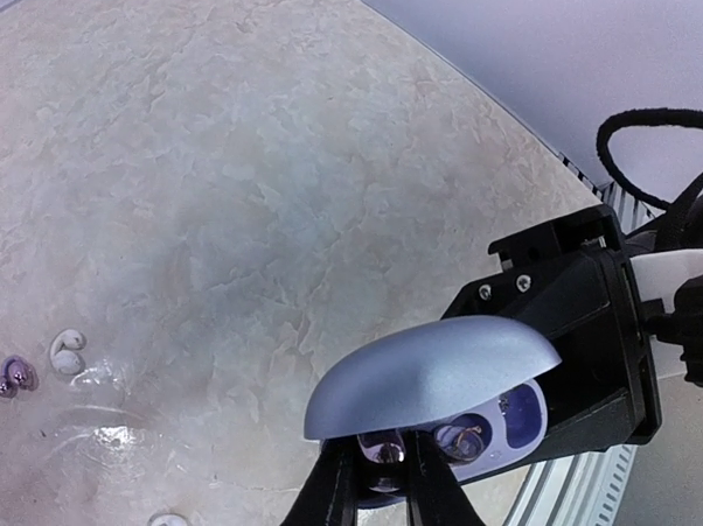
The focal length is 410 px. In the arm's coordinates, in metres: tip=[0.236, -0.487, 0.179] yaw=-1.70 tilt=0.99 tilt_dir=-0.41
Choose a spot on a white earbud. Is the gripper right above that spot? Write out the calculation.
White earbud: at (68, 363)
Going straight down, the gripper lands at: (380, 450)
Gap right in the image ≈ -0.137 m
Gap up in the image ≈ 0.033 m
Image right, in the arm's axes = (cos(yaw), sin(yaw)) = (cos(-1.70), sin(-1.70)) = (-0.129, -0.992)
Image up, in the arm's axes = (-sin(yaw), cos(yaw)) = (0.992, -0.129)
Move = gap right · image right + gap up · image up = -0.137 · (-0.129, -0.992) + 0.033 · (0.992, -0.129) = (0.050, 0.132) m
Goal = tip + move = (0.236, -0.487) + (0.050, 0.132) = (0.286, -0.355) m
Distance to move = √(0.050² + 0.132²) = 0.141 m
Lined up (within 0.02 m)? 0.141 ≥ 0.02, so no
